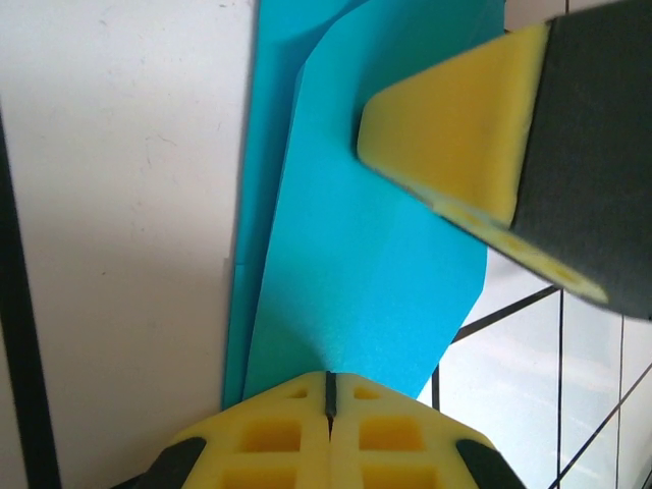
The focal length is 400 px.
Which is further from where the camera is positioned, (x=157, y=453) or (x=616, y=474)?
(x=616, y=474)

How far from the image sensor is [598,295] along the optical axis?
7.8cm

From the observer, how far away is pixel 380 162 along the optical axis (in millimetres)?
89

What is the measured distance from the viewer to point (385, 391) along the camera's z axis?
0.264 ft

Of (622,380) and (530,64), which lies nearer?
(530,64)

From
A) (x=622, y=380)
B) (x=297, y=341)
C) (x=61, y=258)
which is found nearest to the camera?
(x=61, y=258)

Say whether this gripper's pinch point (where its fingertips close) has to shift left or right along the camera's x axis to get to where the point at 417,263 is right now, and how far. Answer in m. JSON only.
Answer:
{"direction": "right", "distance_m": 0.025}

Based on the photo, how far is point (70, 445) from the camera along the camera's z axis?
0.209 ft

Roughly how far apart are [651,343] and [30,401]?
1.274ft

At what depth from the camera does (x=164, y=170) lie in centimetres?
7.0

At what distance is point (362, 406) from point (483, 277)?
0.264 ft

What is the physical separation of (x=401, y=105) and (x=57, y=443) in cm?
8.8

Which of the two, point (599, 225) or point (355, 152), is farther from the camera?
point (355, 152)

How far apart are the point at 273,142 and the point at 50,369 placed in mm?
56

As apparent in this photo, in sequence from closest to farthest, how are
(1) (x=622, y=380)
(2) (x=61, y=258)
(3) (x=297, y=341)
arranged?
(2) (x=61, y=258) < (3) (x=297, y=341) < (1) (x=622, y=380)

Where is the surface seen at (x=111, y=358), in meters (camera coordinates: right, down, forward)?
(-0.035, 0.019, 0.067)

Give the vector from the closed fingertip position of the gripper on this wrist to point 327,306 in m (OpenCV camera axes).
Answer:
(-0.001, -0.020, 0.001)

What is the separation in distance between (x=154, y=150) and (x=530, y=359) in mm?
167

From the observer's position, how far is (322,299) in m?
0.094

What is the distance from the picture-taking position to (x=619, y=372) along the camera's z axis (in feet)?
0.845

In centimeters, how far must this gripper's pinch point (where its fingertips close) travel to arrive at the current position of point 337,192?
4.7

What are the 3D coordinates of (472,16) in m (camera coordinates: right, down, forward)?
(0.044, -0.069, 0.119)

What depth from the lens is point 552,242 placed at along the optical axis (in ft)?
0.225

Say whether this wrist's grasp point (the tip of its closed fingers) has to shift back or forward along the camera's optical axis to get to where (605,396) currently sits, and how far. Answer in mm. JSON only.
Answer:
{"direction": "forward", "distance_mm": 148}

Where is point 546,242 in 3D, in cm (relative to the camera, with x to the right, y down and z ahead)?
(3.8, -0.1, 6.9)

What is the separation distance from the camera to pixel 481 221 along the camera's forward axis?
8.0 centimetres
